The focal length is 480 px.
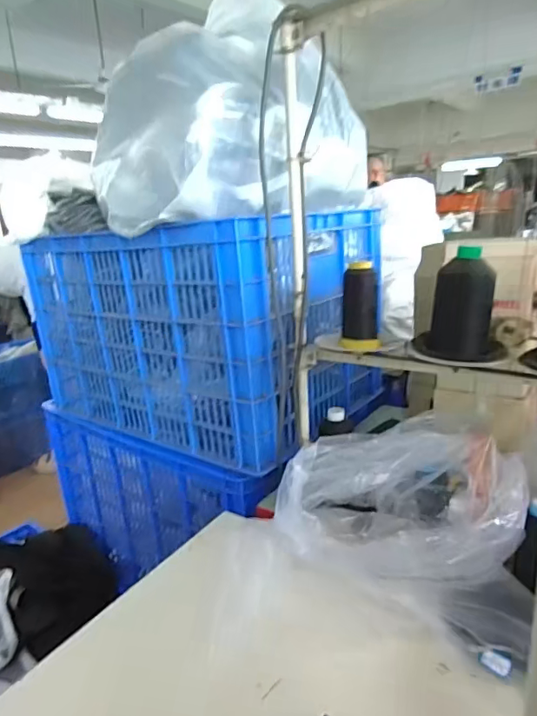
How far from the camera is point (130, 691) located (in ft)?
1.609

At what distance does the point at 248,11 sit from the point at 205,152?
16.11 inches

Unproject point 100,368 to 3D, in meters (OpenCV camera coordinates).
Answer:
(-0.369, 0.024, 1.062)

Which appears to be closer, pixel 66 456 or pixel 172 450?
pixel 172 450

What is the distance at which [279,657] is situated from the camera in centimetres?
52.3

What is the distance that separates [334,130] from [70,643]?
2.674ft

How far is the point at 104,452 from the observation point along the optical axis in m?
1.169

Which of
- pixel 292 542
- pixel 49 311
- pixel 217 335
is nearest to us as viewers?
pixel 292 542

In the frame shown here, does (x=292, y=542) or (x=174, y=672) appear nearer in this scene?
(x=174, y=672)

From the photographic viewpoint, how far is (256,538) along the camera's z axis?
0.633 m

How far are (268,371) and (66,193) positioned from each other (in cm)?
55.0

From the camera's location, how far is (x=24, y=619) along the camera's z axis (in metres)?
0.992

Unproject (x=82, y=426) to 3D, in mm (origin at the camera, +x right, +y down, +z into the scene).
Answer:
(-469, 172, 1219)

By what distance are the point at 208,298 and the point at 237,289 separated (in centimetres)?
7.2

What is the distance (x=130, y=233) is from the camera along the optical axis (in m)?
0.783

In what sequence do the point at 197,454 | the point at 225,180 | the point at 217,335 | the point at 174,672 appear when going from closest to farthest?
the point at 174,672 → the point at 225,180 → the point at 217,335 → the point at 197,454

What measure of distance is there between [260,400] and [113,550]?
73.5cm

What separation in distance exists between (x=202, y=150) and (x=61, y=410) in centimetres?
82.7

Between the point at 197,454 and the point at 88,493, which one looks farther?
the point at 88,493

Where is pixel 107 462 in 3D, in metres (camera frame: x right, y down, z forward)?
(-0.395, 0.256, 1.186)

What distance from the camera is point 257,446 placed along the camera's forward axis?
80.9cm

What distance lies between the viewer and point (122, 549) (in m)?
1.241

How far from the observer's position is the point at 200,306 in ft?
2.624
